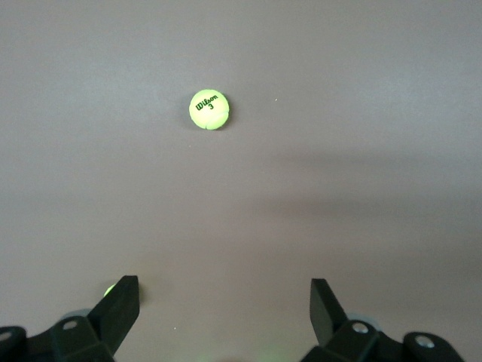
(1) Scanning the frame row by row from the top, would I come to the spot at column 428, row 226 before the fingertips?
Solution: yes
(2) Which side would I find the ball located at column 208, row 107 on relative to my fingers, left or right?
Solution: left
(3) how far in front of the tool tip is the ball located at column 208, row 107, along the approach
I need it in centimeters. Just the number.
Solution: 33.5
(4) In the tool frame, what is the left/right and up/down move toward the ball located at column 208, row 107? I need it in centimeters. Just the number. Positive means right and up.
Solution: (-4.9, 16.1)
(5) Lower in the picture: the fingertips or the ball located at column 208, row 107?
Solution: the fingertips
